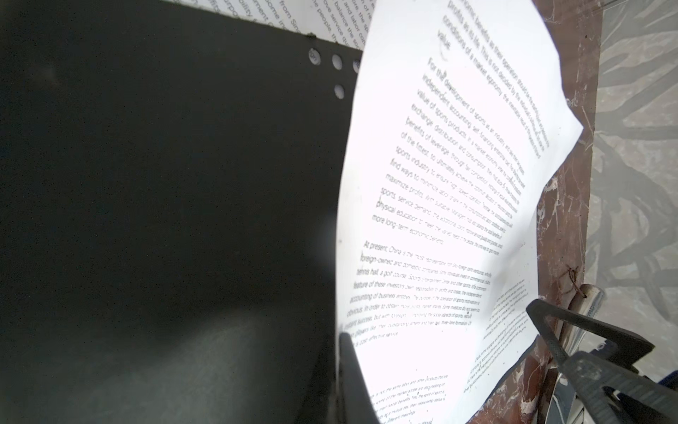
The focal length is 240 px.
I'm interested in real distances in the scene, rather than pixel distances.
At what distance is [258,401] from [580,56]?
58.0cm

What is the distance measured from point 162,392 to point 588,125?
632 mm

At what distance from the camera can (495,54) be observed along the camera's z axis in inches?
4.69

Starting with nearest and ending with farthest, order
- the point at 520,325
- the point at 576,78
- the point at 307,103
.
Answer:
the point at 307,103, the point at 520,325, the point at 576,78

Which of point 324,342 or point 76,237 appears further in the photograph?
point 324,342

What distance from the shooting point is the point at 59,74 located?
83 mm

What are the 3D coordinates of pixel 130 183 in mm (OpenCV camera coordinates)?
(-82, -10, 94)

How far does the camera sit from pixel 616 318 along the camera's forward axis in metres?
0.442

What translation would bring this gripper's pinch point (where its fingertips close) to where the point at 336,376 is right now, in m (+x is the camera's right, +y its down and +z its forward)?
(0.000, -0.005, -0.023)

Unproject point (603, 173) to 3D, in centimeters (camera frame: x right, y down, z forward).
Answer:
(51.2, -6.8, 45.6)

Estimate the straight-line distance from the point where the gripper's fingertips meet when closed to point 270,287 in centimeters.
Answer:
4.9

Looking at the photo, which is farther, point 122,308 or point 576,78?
point 576,78

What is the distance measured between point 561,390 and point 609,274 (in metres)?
0.256

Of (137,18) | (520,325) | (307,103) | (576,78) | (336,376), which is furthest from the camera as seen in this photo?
(576,78)

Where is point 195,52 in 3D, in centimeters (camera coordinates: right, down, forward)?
(-6.2, -6.4, 10.3)

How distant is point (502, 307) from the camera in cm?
26.2

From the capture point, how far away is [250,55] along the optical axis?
0.115 metres

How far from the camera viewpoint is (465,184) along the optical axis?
13.7cm

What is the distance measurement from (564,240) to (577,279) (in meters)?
0.105

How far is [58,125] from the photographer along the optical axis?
8.3 cm

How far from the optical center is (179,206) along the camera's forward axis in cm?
10.3

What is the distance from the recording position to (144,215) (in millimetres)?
97

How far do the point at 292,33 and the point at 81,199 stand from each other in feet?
0.381

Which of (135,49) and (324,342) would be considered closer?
(135,49)

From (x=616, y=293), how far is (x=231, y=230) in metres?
0.670

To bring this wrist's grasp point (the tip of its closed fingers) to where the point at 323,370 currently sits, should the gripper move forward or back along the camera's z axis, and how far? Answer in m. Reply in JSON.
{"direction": "back", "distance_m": 0.022}

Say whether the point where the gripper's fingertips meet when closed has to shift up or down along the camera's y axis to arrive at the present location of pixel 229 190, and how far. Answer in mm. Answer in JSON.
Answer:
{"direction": "up", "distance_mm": 60}
